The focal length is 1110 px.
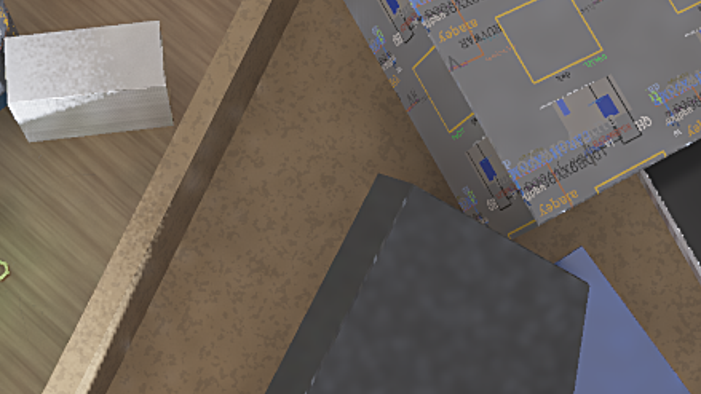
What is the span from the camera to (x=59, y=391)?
0.485 m

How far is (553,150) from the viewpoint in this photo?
511mm

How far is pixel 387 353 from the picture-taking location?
458 mm

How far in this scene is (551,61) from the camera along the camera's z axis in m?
0.523

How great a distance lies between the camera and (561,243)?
601mm

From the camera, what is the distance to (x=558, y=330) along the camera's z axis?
492 millimetres

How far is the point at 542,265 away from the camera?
48.3cm

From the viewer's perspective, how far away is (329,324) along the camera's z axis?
455 mm

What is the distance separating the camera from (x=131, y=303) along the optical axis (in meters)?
0.525
